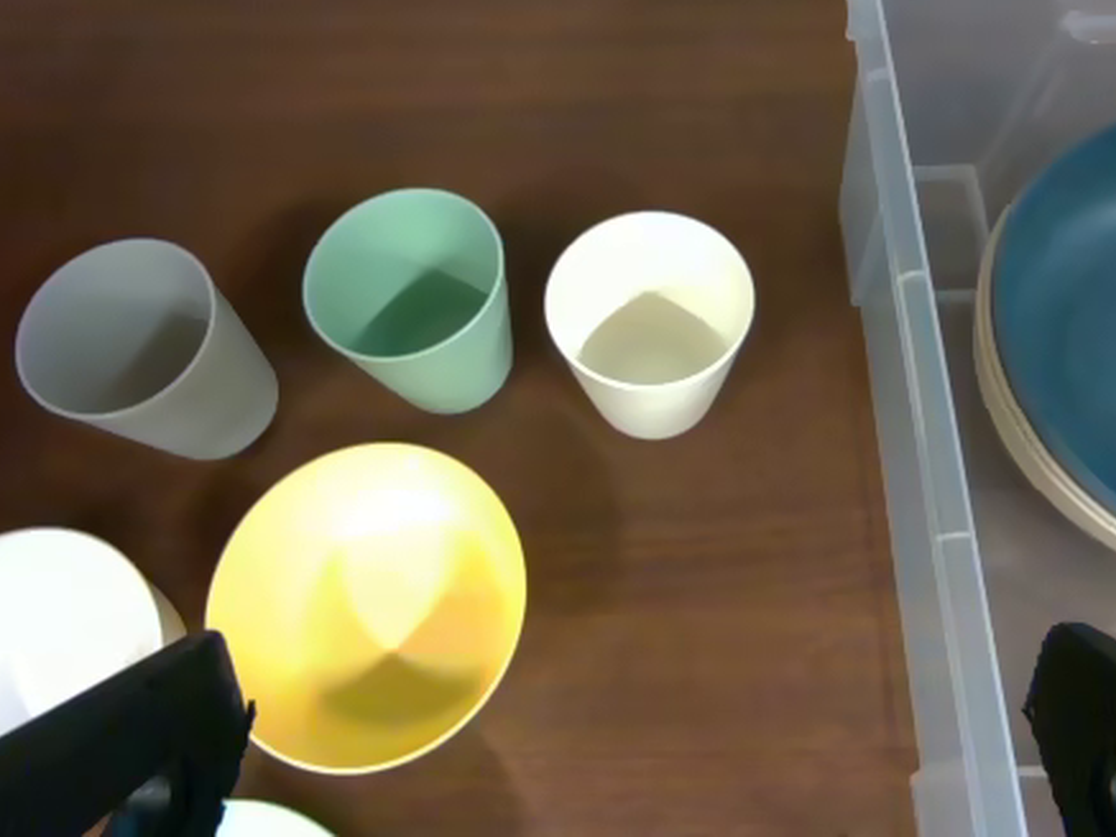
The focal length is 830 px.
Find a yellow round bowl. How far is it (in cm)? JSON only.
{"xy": [371, 606], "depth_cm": 34.7}
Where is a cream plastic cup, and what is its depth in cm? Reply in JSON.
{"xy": [649, 322], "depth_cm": 38.2}
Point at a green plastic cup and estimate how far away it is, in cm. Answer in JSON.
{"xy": [414, 297], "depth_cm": 38.3}
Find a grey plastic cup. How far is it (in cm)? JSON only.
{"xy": [149, 345], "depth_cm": 36.1}
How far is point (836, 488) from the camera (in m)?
0.365
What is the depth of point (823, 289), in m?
0.405
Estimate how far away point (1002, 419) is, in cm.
31.9
